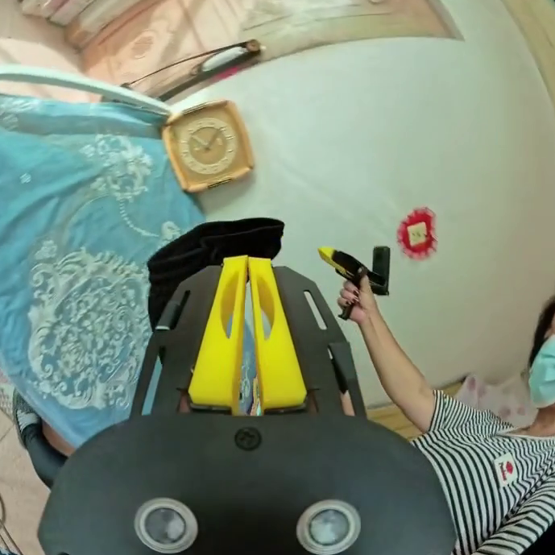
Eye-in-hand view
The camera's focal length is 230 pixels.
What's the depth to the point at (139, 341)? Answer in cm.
60.8 cm or so.
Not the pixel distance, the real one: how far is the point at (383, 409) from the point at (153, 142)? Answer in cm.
Just about 248.8 cm.
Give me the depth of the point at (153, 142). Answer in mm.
Its depth is about 829 mm.
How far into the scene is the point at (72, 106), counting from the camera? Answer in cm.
Estimated at 38.8 cm.
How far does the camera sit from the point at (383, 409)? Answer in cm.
169.1 cm, roughly.
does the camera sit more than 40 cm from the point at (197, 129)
Yes
